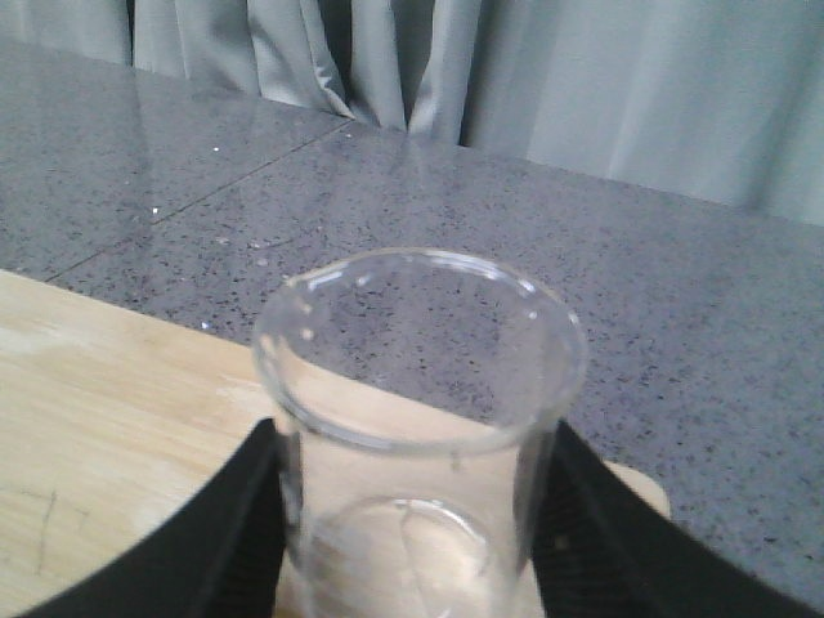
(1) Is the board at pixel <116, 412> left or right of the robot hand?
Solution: left
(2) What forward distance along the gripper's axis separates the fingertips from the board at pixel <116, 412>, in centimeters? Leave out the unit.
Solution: 3.7
